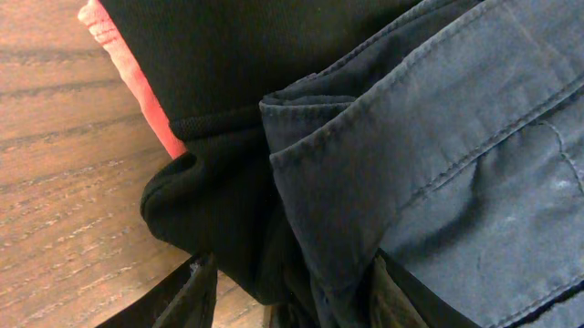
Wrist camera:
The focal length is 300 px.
- the spot at (x=223, y=259)-the spot at (x=397, y=274) closer to camera: the spot at (x=397, y=274)
- sensor-to-spot at (x=62, y=117) distance: 0.12m
- sensor-to-spot at (x=64, y=66) distance: 0.12m
- the spot at (x=135, y=242) z-depth: 0.12m
- Distance (the spot at (x=397, y=274), the spot at (x=62, y=117)): 0.13m
- the spot at (x=74, y=33) camera range: 0.12m
